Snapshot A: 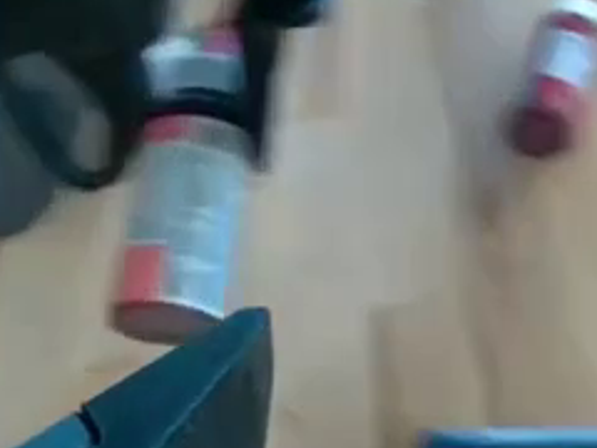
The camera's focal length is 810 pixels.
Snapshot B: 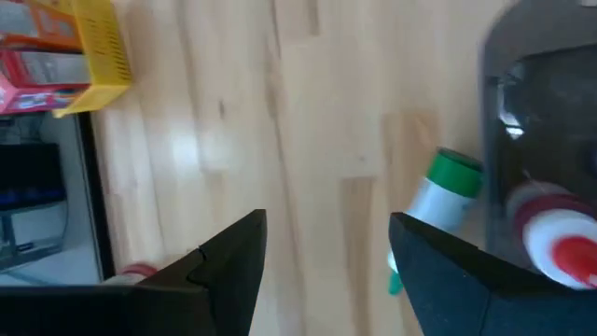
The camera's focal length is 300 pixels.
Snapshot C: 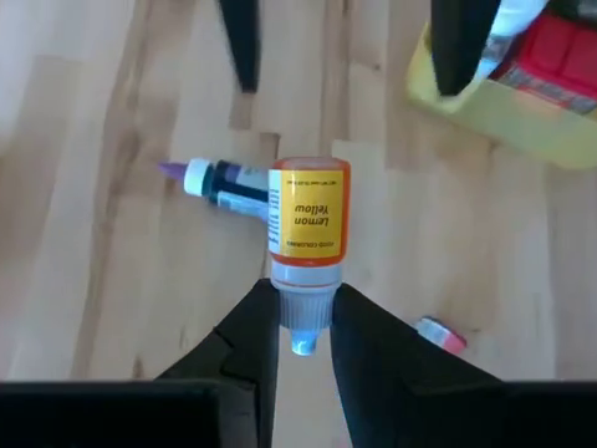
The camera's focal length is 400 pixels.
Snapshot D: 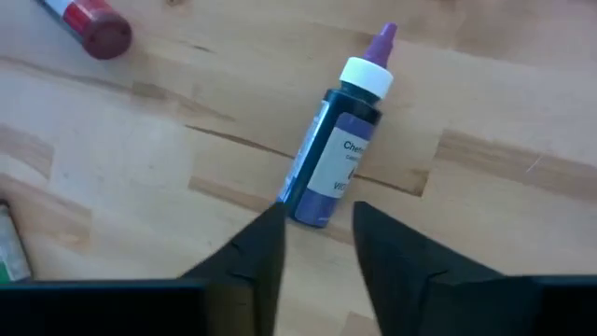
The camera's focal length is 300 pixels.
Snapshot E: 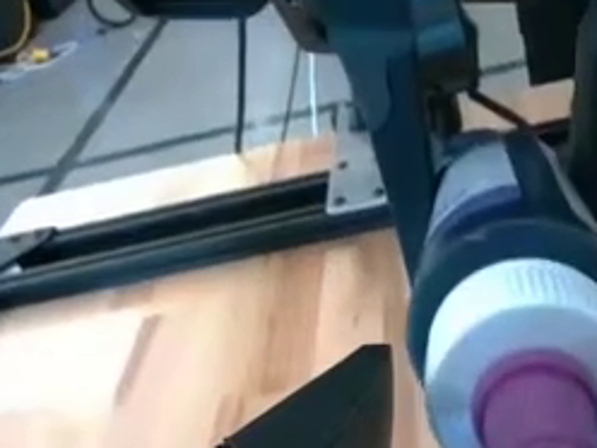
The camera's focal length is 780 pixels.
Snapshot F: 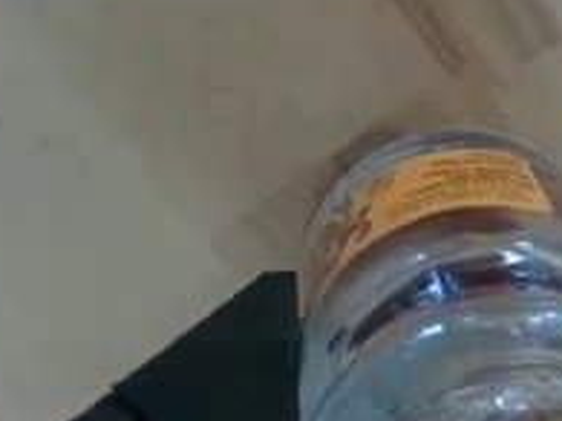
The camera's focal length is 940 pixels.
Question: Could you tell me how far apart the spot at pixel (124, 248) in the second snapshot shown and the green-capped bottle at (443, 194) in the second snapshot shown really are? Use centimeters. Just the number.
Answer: 46.2

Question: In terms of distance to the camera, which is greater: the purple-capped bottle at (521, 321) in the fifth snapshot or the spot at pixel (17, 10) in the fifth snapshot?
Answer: spot at pixel (17, 10) in the fifth snapshot

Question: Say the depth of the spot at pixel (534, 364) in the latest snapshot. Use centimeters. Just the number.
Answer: 7.7

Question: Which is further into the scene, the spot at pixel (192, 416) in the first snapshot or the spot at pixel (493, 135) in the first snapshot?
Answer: spot at pixel (493, 135) in the first snapshot

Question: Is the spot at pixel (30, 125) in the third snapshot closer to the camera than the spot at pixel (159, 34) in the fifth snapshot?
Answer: Yes.

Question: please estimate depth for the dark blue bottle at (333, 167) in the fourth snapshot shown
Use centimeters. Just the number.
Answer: 16.7

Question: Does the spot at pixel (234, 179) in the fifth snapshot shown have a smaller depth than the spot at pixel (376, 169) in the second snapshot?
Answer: No.

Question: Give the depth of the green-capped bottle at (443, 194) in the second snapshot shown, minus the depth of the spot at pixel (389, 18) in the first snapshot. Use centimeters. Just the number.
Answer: -28.8

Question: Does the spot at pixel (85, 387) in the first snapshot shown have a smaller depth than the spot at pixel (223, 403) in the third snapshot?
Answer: No.

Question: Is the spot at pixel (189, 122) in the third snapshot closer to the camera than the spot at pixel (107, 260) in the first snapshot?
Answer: Yes.

